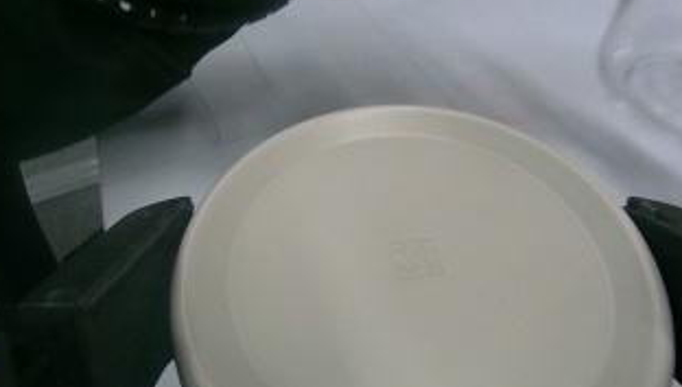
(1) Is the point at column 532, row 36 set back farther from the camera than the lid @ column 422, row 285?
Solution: yep
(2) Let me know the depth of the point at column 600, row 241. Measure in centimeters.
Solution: The point at column 600, row 241 appears at a camera distance of 7.7 cm.
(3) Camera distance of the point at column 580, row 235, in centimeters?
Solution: The point at column 580, row 235 sits 7.8 cm from the camera.
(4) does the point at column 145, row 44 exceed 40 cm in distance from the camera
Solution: nope
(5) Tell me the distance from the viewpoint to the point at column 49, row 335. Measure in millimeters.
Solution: Seen from the camera, the point at column 49, row 335 lies at a depth of 60 mm.
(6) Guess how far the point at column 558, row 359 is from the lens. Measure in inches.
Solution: The point at column 558, row 359 lies at roughly 2.6 in from the camera.
